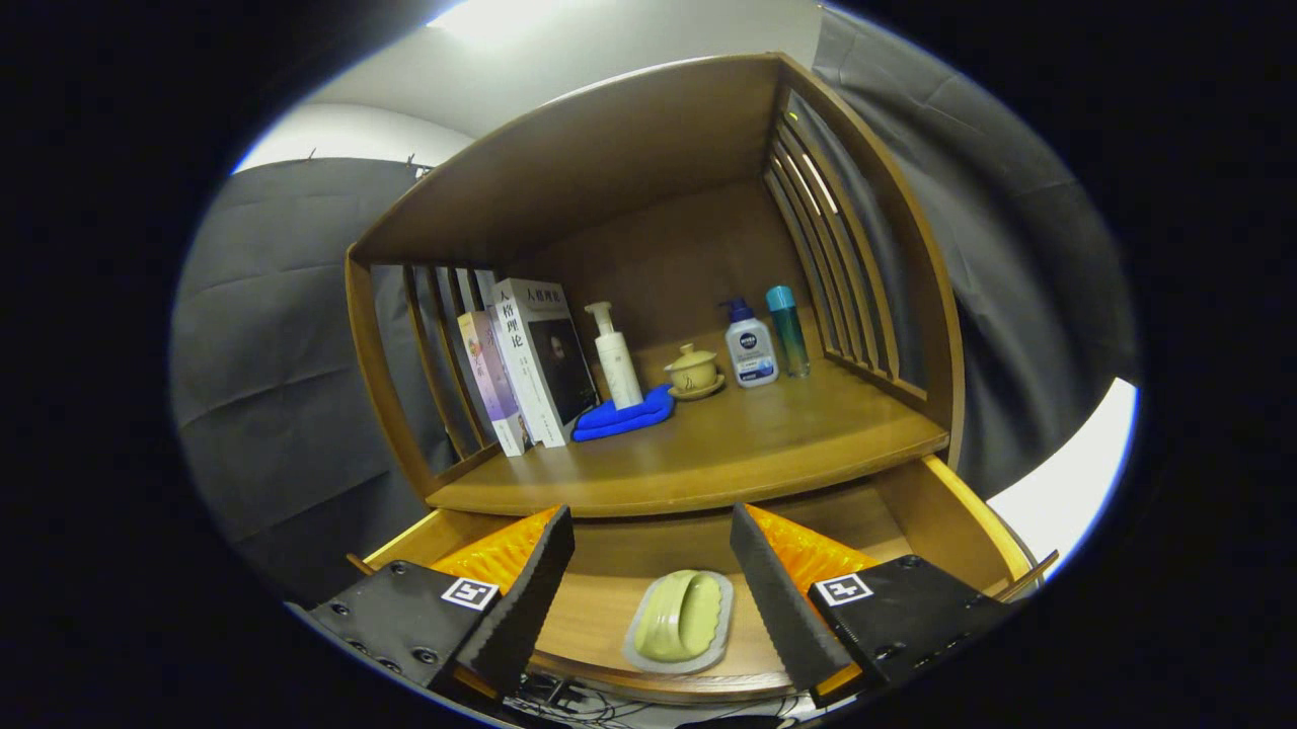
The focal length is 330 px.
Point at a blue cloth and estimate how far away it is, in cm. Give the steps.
Pixel: (623, 414)
Endpoints: (573, 429), (674, 400)
Span in pixels = √((674 - 573)² + (429 - 400)²) = 105 px
True span ≈ 14.0 cm
Depth = focal length · true span / span in pixels = 330 · 14.0 / 105 = 44.0 cm
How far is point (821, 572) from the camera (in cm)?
7.7
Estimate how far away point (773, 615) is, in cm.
7.2
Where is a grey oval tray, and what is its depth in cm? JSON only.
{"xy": [726, 610], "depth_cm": 18.2}
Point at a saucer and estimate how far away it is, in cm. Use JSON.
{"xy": [699, 394], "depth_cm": 46.6}
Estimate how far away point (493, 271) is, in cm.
56.5
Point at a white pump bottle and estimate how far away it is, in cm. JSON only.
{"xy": [615, 356], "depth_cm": 47.0}
